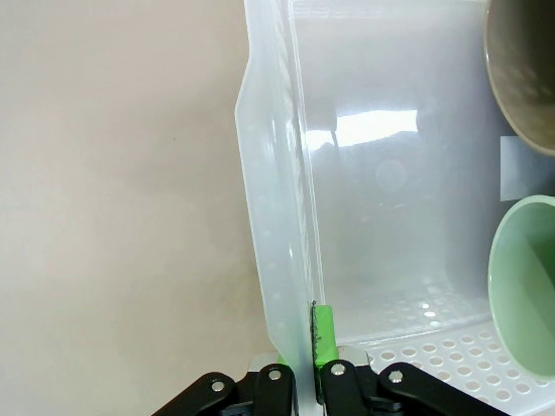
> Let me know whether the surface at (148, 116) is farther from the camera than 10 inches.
no
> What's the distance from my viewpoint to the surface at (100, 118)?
about 7.7 inches
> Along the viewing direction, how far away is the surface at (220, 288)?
about 8.3 inches
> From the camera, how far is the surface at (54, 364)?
about 9.7 inches
